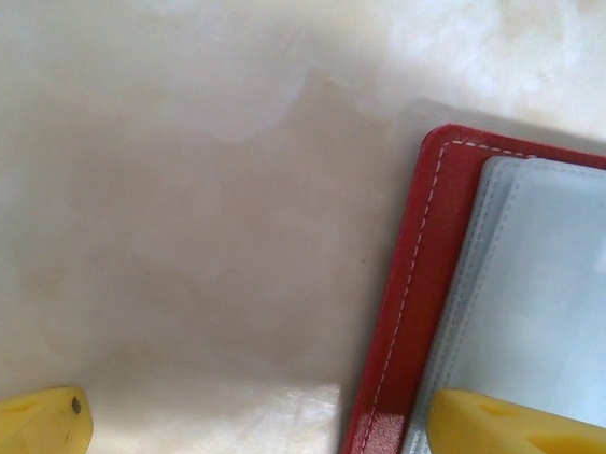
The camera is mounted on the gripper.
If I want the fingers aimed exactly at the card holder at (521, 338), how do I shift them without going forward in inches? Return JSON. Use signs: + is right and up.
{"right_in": 2.3, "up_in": 0.6}
